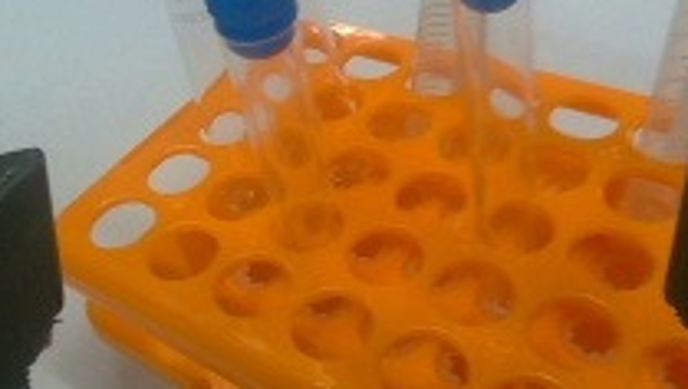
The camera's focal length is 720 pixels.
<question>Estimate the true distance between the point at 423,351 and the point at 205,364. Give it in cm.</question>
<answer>5.0 centimeters.</answer>
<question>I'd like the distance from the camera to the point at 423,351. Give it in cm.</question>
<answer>14.9 centimeters.</answer>
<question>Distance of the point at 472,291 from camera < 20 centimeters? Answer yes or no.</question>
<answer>Yes.</answer>
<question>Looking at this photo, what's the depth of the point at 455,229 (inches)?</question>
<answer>6.8 inches.</answer>
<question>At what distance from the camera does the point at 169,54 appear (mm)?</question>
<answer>336 millimeters.</answer>
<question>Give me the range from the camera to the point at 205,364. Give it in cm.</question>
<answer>16.2 centimeters.</answer>
